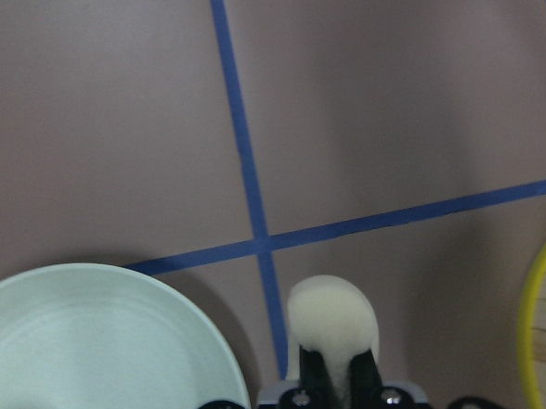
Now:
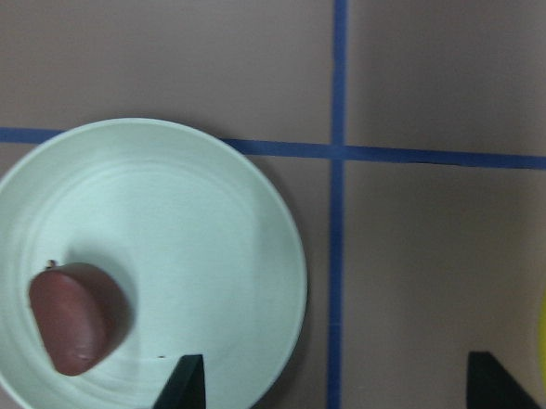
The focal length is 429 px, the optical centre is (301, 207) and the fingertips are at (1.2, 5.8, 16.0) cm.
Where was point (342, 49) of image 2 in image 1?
[246, 143]
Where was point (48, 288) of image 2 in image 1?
out of view
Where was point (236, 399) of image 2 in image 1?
out of view
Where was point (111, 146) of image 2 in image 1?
[24, 302]
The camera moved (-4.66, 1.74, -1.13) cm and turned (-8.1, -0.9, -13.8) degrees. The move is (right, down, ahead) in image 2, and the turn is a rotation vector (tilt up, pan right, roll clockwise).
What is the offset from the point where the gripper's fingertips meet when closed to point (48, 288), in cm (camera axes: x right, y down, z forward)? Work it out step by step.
Match in image 1: out of view, so can't triangulate
Estimated depth ≈ 24.0 cm
Right of the camera = (x - centre x) · depth / focal length = (48 - 301) · 24.0 / 429 = -14.2 cm
Down from the camera = (y - centre y) · depth / focal length = (288 - 207) · 24.0 / 429 = 4.5 cm
From the fingertips = (right, down, depth) - fingertips = (-14.2, 4.5, 24.0) - (1.2, 5.8, 16.0) = (-15.4, -1.3, 8.0) cm
If I closed now, would that point be between the fingertips? no
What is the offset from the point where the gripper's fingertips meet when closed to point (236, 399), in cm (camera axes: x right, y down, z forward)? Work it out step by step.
Match in image 1: out of view, so can't triangulate
Estimated depth ≈ 27.0 cm
Right of the camera = (x - centre x) · depth / focal length = (236 - 301) · 27.0 / 429 = -4.1 cm
Down from the camera = (y - centre y) · depth / focal length = (399 - 207) · 27.0 / 429 = 12.1 cm
From the fingertips = (right, down, depth) - fingertips = (-4.1, 12.1, 27.0) - (1.2, 5.8, 16.0) = (-5.3, 6.3, 11.0) cm
If I closed now, would that point be between the fingertips? no
